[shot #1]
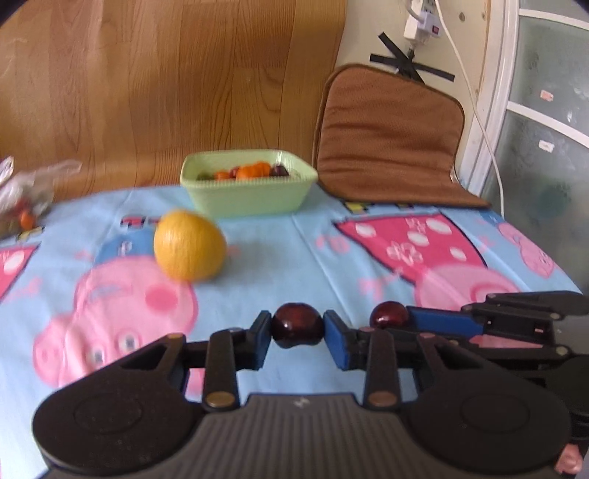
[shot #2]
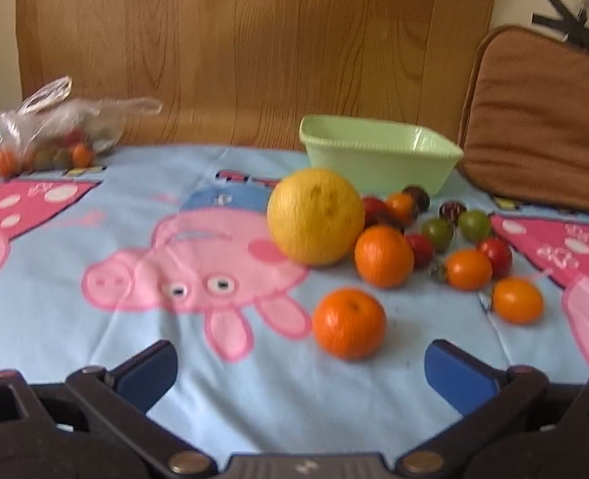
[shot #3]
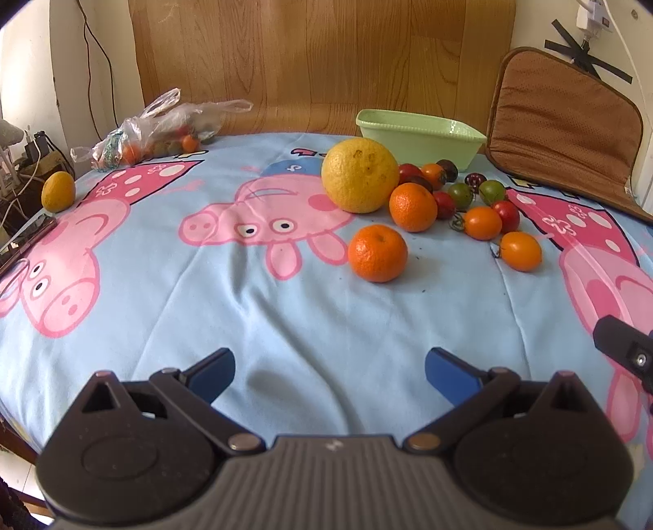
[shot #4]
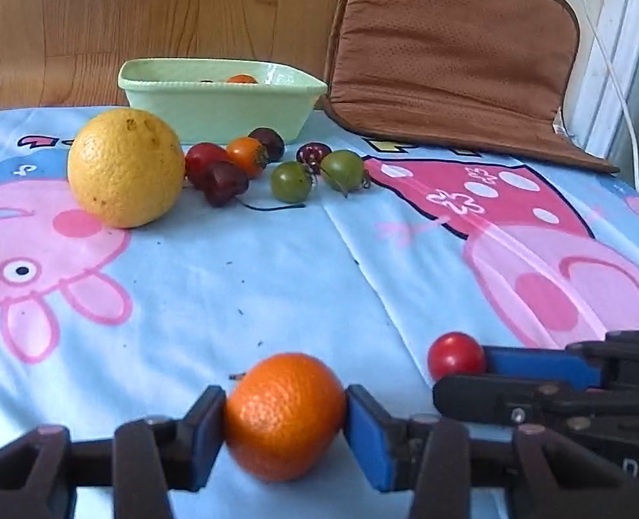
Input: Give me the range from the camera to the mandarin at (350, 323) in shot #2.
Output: ~18.9 cm.
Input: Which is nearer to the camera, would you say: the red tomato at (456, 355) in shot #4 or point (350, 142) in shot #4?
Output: The red tomato at (456, 355) in shot #4.
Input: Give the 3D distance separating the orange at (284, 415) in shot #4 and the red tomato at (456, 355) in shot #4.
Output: ~8.2 cm.
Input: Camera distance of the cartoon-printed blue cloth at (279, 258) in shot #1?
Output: ~27.0 cm.
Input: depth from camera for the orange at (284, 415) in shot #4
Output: ~12.7 cm.
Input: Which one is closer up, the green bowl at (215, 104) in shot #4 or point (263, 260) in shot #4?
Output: Point (263, 260) in shot #4.
